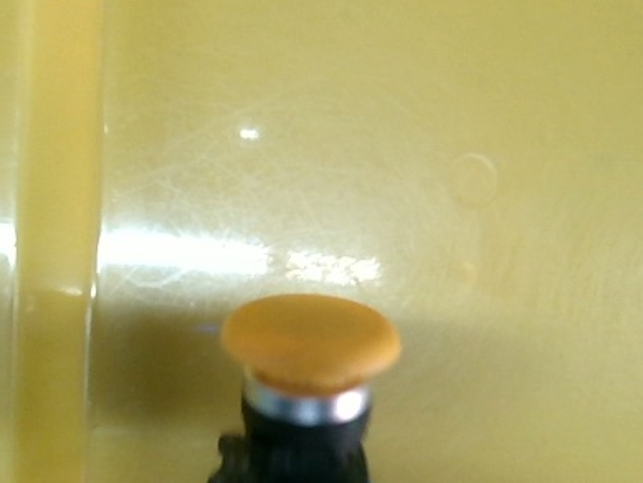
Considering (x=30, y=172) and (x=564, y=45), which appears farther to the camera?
(x=564, y=45)

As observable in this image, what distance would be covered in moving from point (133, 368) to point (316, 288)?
0.055 m

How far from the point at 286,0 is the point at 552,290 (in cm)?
11.7

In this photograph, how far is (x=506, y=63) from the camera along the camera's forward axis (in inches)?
7.85

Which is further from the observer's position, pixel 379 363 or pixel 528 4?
pixel 528 4

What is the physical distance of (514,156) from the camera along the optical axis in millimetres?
197

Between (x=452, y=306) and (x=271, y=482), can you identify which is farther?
(x=452, y=306)

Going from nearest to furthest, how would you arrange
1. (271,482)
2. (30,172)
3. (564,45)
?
(271,482), (30,172), (564,45)

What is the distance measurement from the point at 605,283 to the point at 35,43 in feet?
0.569

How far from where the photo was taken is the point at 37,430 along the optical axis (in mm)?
156

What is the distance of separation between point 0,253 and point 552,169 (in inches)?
6.15

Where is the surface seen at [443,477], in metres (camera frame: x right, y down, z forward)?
(0.037, 0.071, 0.186)

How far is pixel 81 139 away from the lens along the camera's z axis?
171mm

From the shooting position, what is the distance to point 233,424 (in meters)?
0.177

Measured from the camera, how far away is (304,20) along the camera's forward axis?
0.191 m

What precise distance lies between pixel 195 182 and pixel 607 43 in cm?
13.6

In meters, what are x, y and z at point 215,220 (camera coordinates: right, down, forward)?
(-0.029, -0.005, 0.182)

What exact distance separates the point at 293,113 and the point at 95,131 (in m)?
0.054

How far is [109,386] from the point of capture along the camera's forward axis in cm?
17.3

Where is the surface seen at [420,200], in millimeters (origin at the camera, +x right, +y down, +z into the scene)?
(30, -12, 192)

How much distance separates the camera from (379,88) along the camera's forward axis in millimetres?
192

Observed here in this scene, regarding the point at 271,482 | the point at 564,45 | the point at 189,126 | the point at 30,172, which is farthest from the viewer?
the point at 564,45

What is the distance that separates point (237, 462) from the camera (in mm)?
134
